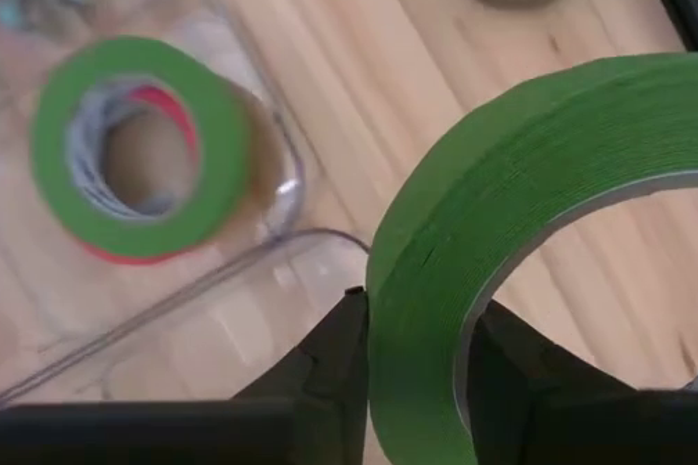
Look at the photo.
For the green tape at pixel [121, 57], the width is 12.4 centimetres.
